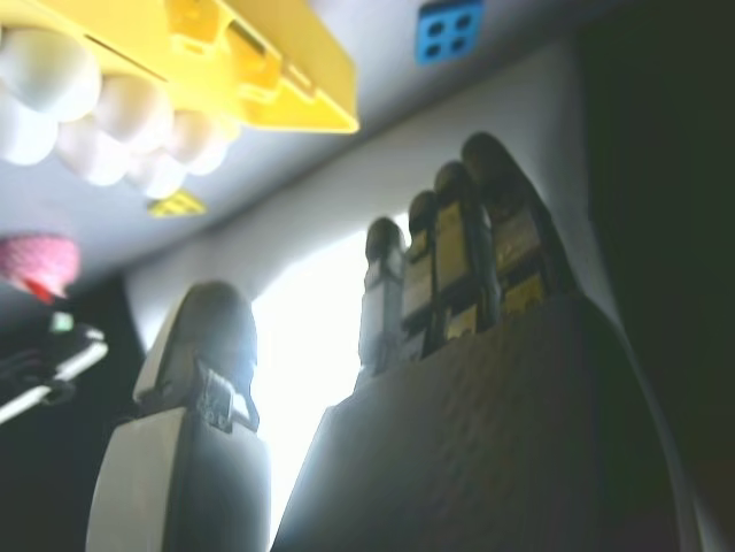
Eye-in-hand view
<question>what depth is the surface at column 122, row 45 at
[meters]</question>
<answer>Roughly 0.174 meters.</answer>
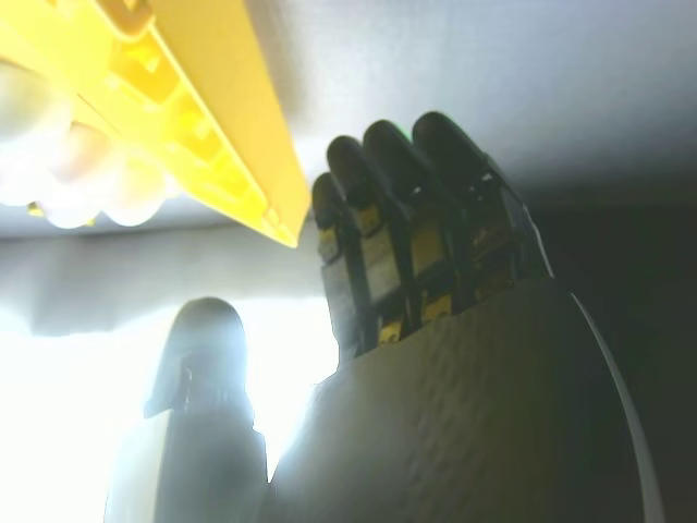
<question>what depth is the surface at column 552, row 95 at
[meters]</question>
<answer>Roughly 0.214 meters.</answer>
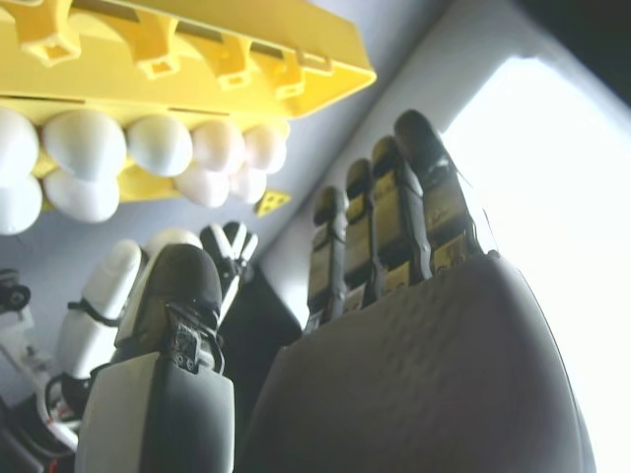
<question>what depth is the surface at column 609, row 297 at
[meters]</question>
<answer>Roughly 0.308 meters.</answer>
